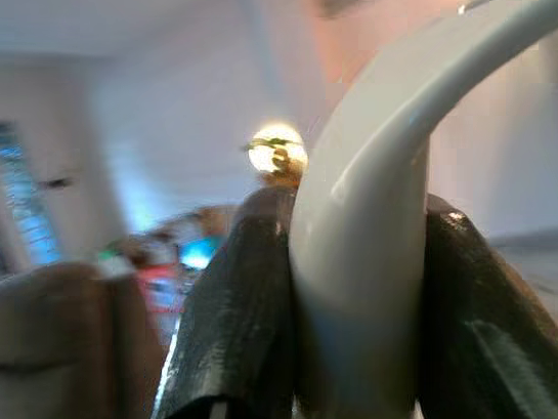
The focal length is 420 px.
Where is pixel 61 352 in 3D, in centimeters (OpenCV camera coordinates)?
(-44.1, 29.0, 85.4)

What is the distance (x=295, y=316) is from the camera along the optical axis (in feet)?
0.217

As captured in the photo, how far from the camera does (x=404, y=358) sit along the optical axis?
6.7 centimetres

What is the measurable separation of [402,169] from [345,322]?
25 millimetres

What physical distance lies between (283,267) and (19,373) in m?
1.043

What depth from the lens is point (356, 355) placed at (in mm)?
66

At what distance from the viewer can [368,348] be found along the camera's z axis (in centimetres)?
6.6

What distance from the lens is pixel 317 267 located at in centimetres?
6.3

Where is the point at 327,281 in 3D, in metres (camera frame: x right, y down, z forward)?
(0.007, 0.011, 0.063)

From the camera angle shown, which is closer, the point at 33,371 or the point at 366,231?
the point at 366,231

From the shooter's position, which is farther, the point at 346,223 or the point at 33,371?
the point at 33,371

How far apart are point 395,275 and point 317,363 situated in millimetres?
19

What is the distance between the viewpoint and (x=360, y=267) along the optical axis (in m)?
0.061

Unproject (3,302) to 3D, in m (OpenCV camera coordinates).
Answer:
(-0.579, 0.196, 0.880)

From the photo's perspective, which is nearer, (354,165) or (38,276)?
(354,165)

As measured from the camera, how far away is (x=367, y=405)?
0.067 m

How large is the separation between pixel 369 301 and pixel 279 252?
0.051 feet

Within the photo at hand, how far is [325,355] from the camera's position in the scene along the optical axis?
66 mm

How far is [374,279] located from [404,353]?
0.048 feet

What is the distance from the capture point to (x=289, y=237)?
6.4 cm

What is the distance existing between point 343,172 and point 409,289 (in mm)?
21
